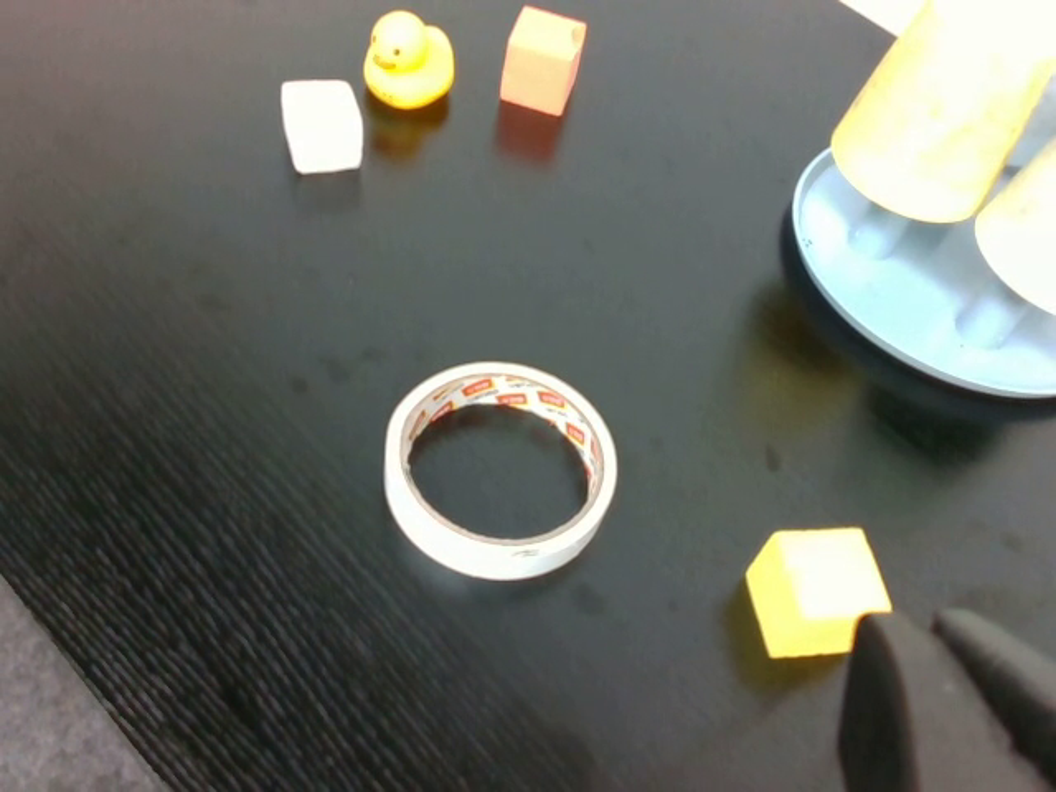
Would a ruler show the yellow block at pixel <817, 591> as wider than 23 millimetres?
Yes.
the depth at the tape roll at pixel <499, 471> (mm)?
387 millimetres.
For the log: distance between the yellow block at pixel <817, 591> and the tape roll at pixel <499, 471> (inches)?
4.9 inches.
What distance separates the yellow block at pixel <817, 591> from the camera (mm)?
343 millimetres.
